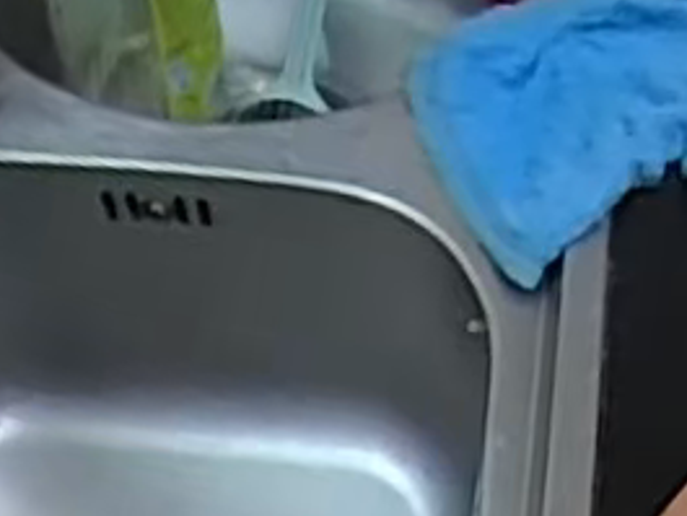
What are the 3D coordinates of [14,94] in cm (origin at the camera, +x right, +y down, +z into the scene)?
(-14.0, -7.0, 75.2)

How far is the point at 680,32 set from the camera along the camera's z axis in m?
0.690

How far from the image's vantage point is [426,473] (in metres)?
0.787

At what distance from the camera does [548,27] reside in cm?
69.9

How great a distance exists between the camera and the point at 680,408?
618 mm

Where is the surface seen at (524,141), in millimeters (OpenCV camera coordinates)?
(75, -48, 681)

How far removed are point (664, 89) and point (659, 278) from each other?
115 millimetres

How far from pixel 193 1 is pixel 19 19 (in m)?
0.110

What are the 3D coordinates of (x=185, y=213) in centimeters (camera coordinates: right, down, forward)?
(-6.6, -1.9, 73.0)

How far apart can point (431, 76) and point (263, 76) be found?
0.883 feet

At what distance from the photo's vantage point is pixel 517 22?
2.323 feet

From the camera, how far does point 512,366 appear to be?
62.6 centimetres

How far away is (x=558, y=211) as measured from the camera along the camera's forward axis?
2.128 feet

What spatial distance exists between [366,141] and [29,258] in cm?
17.1

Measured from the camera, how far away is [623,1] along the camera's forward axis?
69.9 centimetres

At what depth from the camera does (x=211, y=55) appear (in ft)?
2.866
